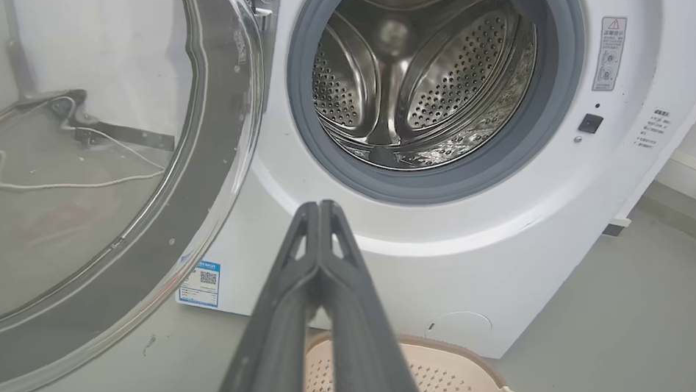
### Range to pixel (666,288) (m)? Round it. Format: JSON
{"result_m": 1.07}

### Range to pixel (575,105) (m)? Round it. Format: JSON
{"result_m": 0.45}

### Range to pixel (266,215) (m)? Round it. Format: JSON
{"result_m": 0.52}

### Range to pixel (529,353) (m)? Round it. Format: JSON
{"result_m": 0.77}

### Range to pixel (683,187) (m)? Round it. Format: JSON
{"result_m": 1.62}

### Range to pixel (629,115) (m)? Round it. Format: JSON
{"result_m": 0.44}

